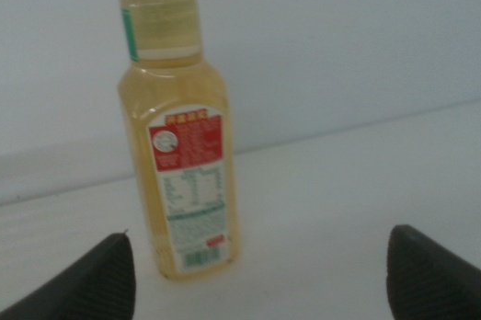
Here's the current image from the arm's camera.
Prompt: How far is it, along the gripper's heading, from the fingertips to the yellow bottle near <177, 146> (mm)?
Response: 115 mm.

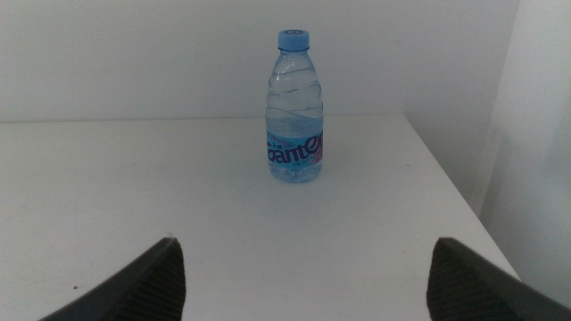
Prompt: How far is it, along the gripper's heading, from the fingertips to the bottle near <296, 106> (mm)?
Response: 311 mm.

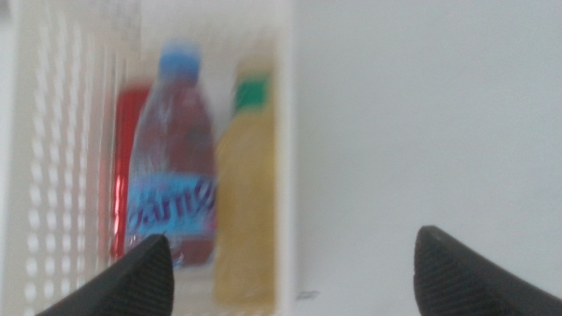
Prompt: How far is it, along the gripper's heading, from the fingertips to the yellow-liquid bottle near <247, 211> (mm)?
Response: 150 mm.

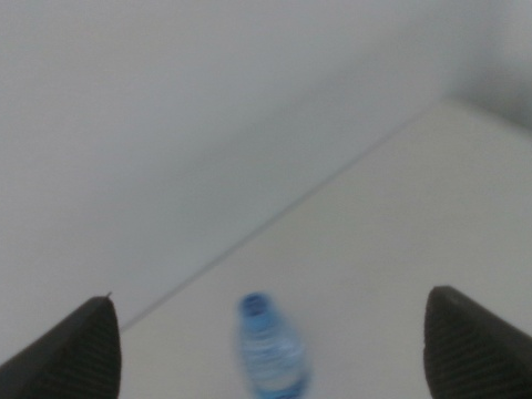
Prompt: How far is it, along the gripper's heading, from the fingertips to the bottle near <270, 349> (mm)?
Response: 279 mm.

